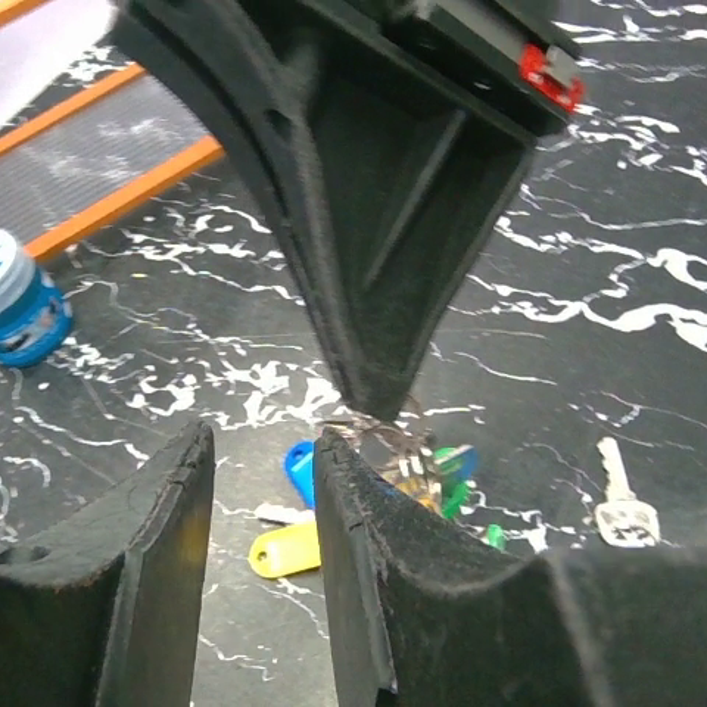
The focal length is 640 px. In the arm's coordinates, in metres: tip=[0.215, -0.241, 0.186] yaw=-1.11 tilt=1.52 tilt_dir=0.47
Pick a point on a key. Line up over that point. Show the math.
Key: at (628, 522)
Where the gripper would land: (357, 623)
Offset right in the picture ≈ 0.123 m
Offset up in the picture ≈ 0.033 m
Picture right, in the arm's axes = (cos(yaw), sin(yaw)) = (cos(-1.11), sin(-1.11)) = (0.445, -0.896)
Picture up, in the arm's axes = (-sin(yaw), cos(yaw)) = (0.896, 0.445)
Move = offset right × picture right + offset up × picture up = 0.123 × (0.445, -0.896) + 0.033 × (0.896, 0.445) = (0.084, -0.096) m
Goal = tip + move = (0.215, -0.241) + (0.084, -0.096) = (0.299, -0.337) m
Distance to move = √(0.084² + (-0.096)²) = 0.128 m
Lined up before the move (within 0.02 m)? 0.128 ≥ 0.02, so no
